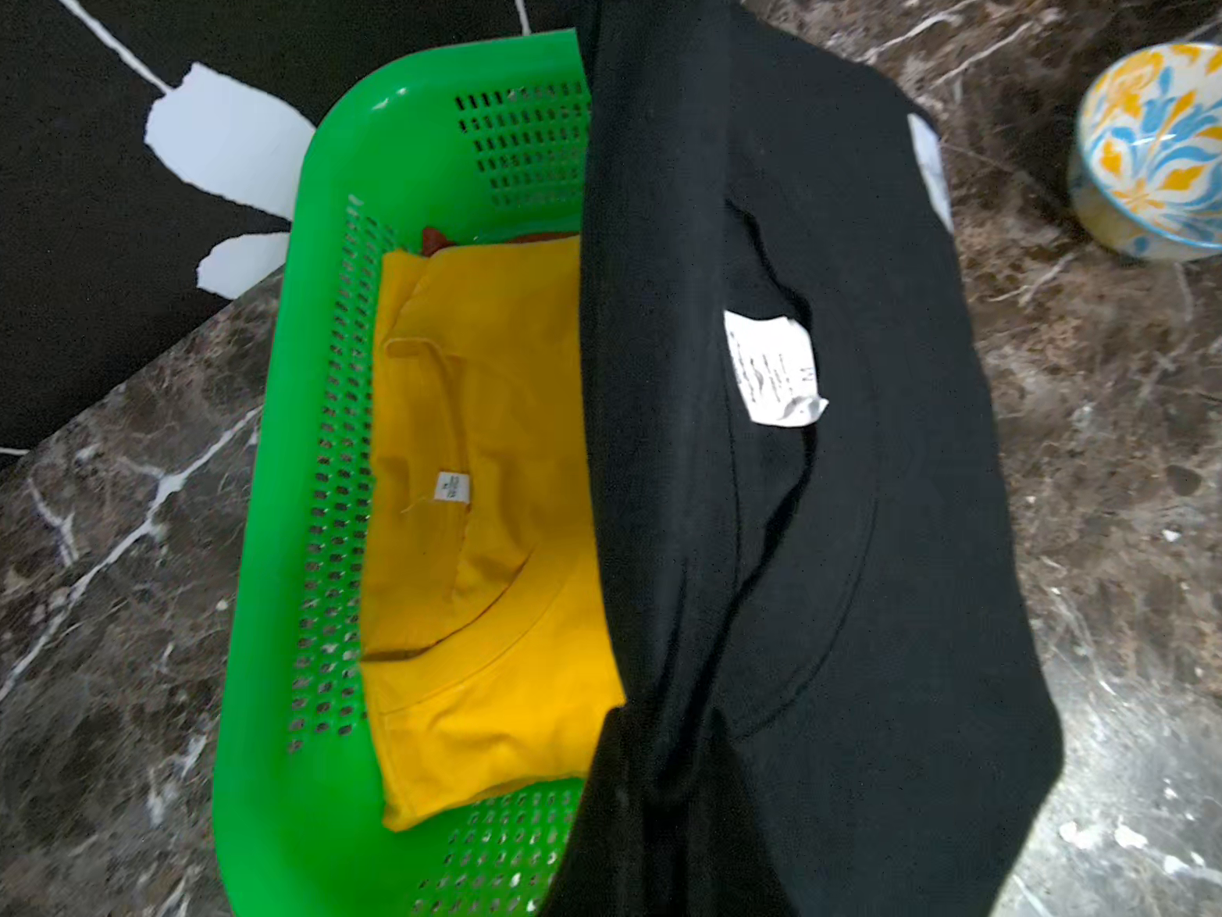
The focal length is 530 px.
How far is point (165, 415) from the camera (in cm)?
34.8
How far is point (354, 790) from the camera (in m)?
0.221
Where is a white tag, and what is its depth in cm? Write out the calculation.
Position in the image: (770, 348)
Edges: (762, 321), (791, 426)
Apparent span = √((791 − 762)² + (426 − 321)²) = 109 px
Physical span ≈ 3.0 cm
Distance from the camera = focal length × physical span ÷ apparent span = 530 × 3.0 ÷ 109 = 14.6 cm
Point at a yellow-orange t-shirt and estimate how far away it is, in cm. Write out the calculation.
Position in the image: (489, 671)
Edges: (449, 248), (503, 792)
Apparent span = √((503 − 449)² + (792 − 248)²) = 547 px
Physical span ≈ 26.2 cm
Distance from the camera = focal length × physical span ÷ apparent span = 530 × 26.2 ÷ 547 = 25.4 cm
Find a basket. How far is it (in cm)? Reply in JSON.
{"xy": [453, 144], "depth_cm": 29.7}
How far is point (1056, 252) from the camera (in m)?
0.324
